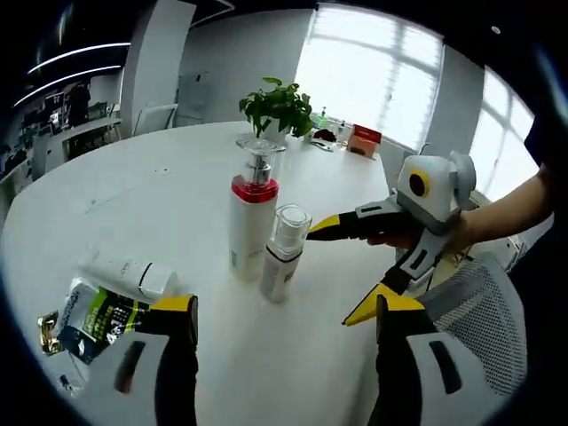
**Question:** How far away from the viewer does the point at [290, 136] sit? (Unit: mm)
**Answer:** 1146

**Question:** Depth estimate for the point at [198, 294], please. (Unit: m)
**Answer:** 0.194

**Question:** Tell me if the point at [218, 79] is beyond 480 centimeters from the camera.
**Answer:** No

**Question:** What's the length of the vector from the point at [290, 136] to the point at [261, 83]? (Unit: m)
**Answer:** 1.708

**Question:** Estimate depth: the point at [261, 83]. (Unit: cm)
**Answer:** 216.8

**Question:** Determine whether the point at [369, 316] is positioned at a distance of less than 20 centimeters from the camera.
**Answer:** Yes

